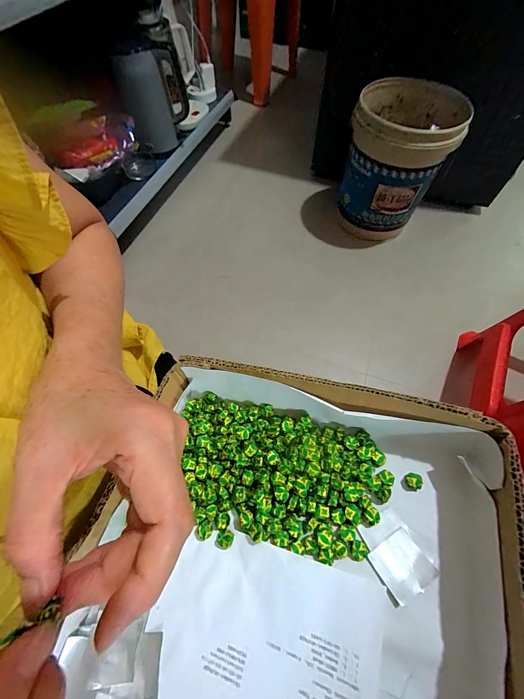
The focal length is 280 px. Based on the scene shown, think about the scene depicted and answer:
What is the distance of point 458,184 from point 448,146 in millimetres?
312

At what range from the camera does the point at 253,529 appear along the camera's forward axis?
226mm

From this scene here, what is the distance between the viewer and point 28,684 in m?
0.092

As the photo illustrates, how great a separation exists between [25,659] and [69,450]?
6.7 centimetres

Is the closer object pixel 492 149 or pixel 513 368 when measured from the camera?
pixel 513 368

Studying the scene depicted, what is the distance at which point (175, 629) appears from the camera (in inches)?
8.34

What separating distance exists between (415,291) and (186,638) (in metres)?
0.898

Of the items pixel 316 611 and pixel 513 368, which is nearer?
pixel 316 611

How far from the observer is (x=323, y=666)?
19.0 centimetres

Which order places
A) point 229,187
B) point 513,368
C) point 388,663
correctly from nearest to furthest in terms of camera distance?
point 388,663 → point 513,368 → point 229,187

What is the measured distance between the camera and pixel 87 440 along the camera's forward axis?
0.126 meters

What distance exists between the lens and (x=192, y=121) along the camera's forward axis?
101.3cm

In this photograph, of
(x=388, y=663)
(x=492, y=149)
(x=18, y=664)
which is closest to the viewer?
(x=18, y=664)

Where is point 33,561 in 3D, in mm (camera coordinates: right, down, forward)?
(-87, 81, 108)

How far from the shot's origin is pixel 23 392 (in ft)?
0.501

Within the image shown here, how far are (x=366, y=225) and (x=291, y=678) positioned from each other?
0.966 meters

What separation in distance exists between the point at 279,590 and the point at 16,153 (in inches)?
12.03

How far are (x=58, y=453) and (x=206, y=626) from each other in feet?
0.618

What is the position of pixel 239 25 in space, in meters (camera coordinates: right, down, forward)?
(-0.107, -1.525, 1.339)

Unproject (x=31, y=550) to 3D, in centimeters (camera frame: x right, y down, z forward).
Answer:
(-8.8, 7.7, 10.9)

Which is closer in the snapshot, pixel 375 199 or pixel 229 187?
pixel 375 199

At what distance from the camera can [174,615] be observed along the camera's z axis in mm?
216

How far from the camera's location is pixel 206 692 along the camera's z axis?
7.60 inches
